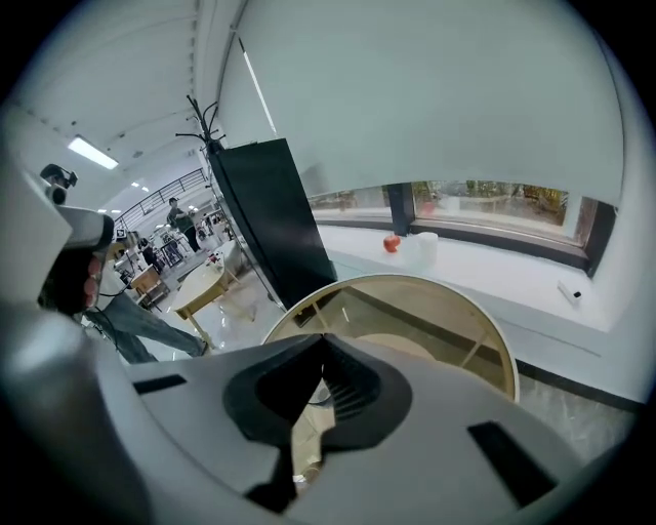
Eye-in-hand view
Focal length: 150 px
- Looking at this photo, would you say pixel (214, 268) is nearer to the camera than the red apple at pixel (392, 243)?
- no
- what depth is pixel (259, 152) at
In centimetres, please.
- approximately 63.1cm
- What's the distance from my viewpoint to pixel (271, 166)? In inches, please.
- approximately 27.0in
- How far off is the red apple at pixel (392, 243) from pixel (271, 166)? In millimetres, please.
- approximately 702mm
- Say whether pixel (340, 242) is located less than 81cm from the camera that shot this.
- no
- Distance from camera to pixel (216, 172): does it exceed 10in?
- yes
